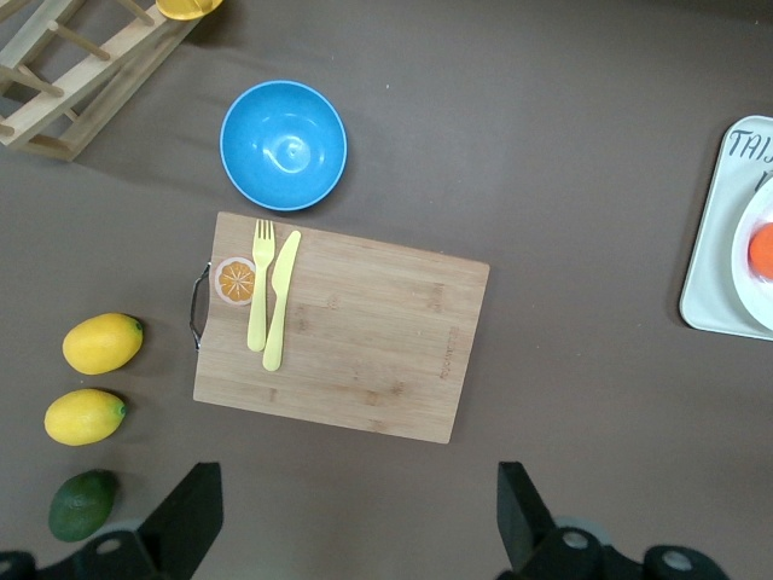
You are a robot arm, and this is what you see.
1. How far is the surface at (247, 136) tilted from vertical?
44°
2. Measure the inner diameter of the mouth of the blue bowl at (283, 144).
126mm
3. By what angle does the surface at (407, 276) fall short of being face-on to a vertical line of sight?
0°
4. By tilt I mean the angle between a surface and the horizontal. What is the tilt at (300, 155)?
2°
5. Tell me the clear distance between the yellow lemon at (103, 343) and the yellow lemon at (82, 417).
31mm
